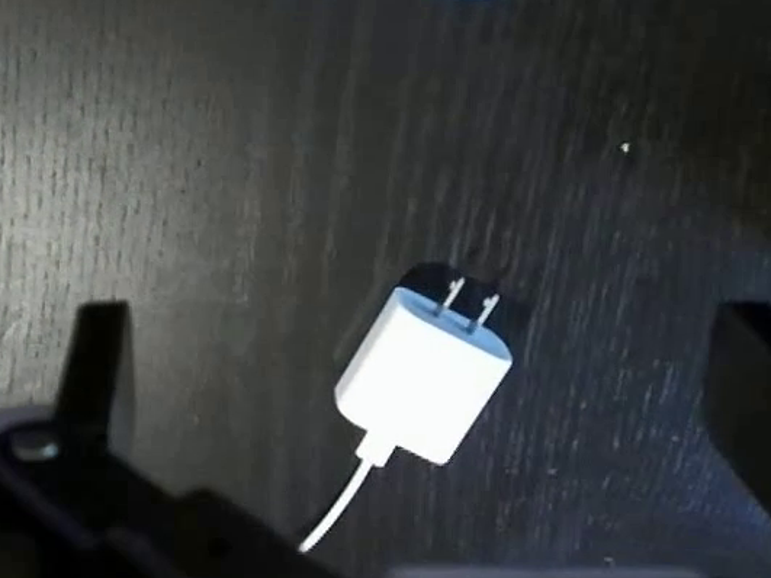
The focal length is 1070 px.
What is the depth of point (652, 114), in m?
0.34
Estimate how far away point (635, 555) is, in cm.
38.2
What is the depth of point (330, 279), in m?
0.36
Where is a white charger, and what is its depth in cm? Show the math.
Pixel: (430, 362)
Edge pixels: (337, 385), (451, 454)
Span in pixels = √((451 − 337)² + (454 − 385)²) = 133 px
True span ≈ 4.5 cm
Depth = focal length × true span / span in pixels = 1070 × 4.5 / 133 = 36.2 cm
